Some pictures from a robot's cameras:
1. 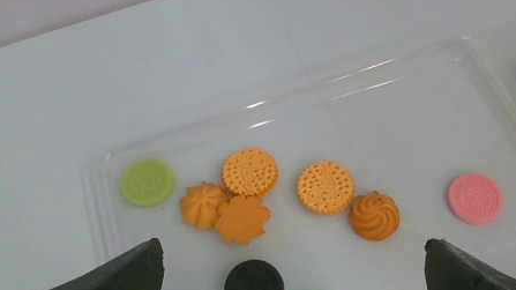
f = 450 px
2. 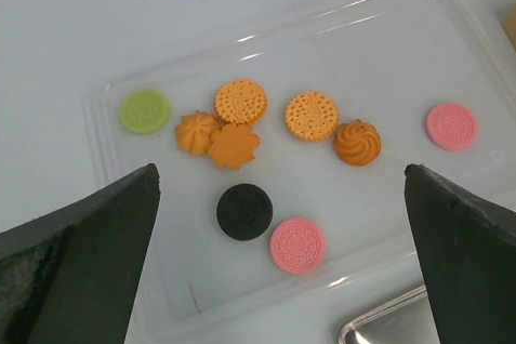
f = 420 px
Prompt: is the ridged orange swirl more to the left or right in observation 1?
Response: right

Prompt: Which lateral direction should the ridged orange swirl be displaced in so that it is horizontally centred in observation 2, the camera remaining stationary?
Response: left

